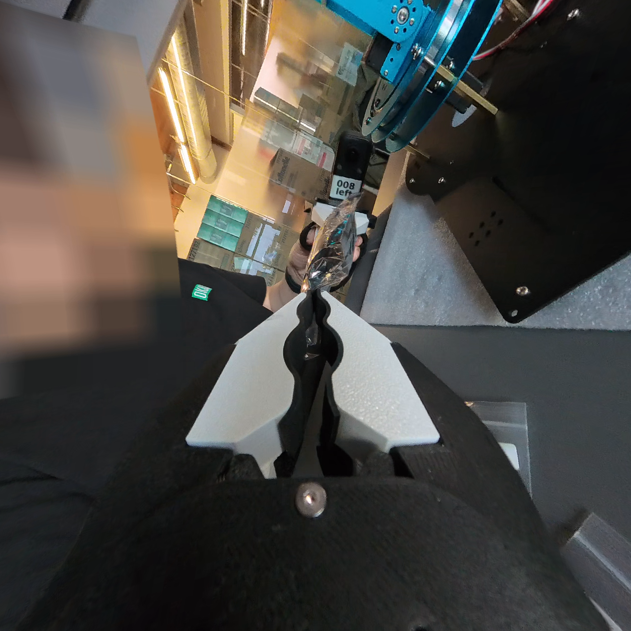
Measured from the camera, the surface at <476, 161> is 19.3 cm away.
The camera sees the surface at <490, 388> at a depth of 14.0 cm.
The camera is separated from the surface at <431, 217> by 23.4 cm.
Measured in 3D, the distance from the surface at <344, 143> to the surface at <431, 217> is 17.1 cm.
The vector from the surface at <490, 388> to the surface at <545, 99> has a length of 17.1 cm.
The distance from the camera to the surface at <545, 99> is 15.5 cm.
